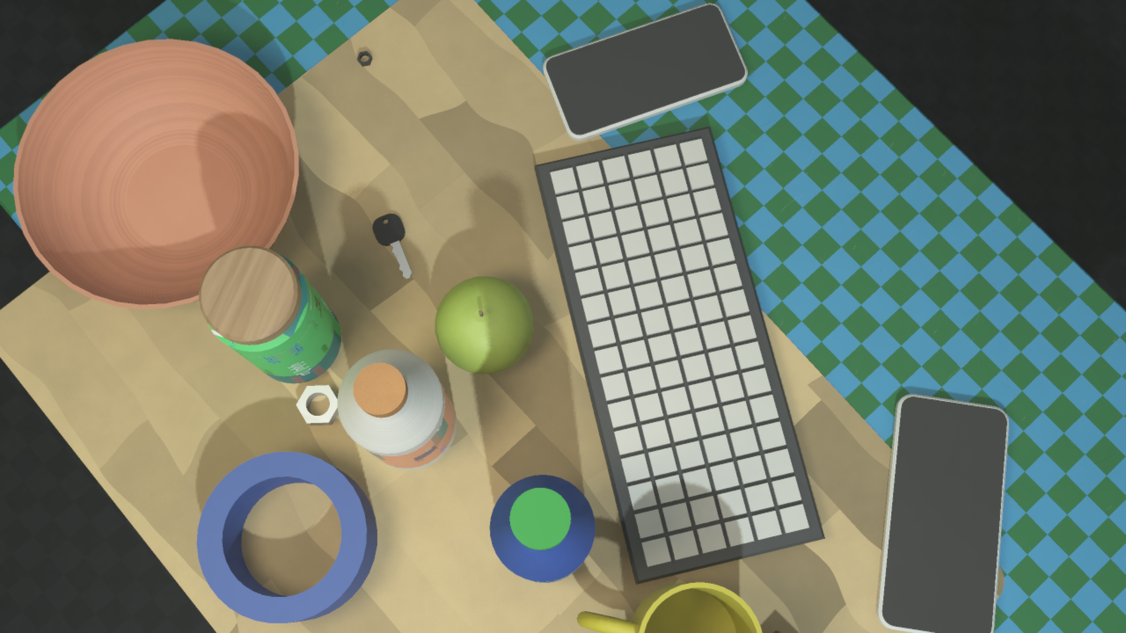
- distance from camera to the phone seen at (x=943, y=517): 81.9 centimetres
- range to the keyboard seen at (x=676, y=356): 83.7 centimetres
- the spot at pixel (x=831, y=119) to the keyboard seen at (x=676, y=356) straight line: 21.6 centimetres
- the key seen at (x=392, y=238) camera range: 86.5 centimetres
